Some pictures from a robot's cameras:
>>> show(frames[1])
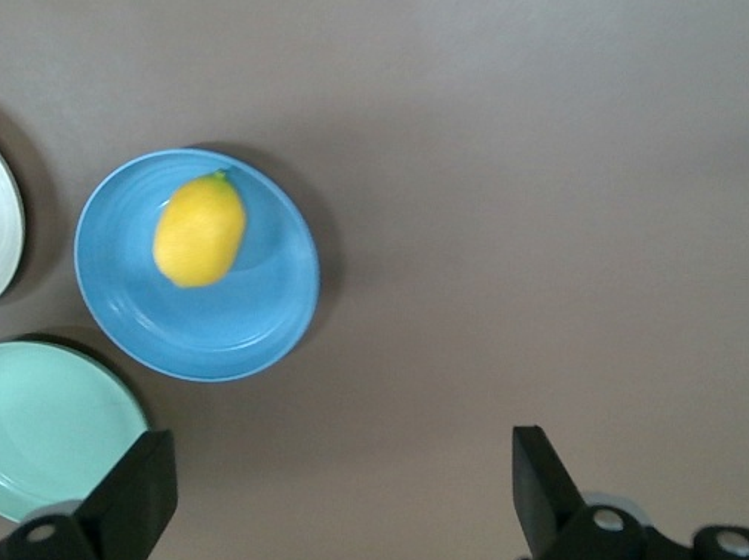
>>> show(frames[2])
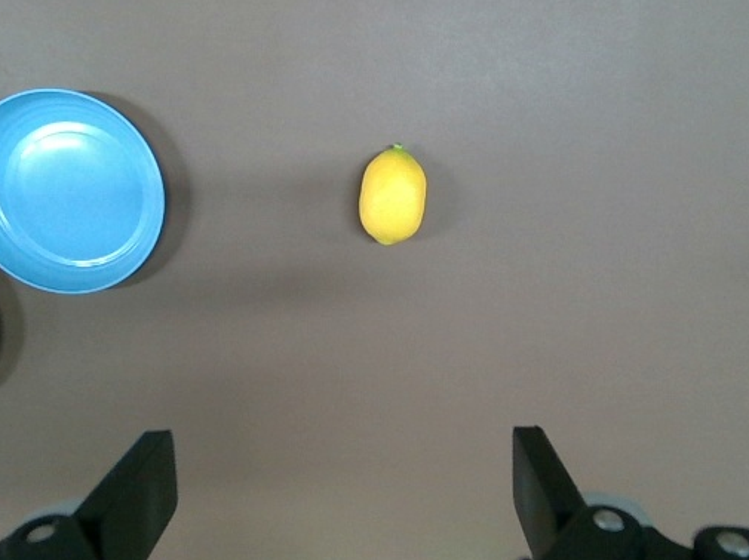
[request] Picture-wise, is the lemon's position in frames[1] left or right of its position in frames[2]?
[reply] Left.
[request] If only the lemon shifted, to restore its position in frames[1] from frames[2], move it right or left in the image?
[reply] Left.
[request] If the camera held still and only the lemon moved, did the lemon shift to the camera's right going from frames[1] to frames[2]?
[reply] Yes.
